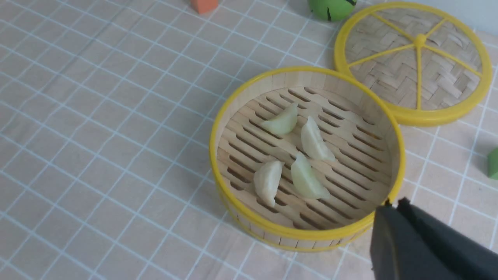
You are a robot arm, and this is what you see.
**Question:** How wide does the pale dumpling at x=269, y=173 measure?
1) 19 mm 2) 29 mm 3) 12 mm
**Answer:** 2

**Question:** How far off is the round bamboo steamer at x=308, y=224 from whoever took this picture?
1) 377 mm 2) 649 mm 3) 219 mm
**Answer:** 1

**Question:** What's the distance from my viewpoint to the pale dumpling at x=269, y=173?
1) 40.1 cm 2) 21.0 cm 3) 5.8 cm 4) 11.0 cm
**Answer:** 1

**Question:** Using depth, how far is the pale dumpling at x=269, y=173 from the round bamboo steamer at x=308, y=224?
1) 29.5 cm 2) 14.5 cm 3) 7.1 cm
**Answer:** 3

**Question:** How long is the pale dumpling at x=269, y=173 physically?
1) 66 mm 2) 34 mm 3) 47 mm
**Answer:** 3

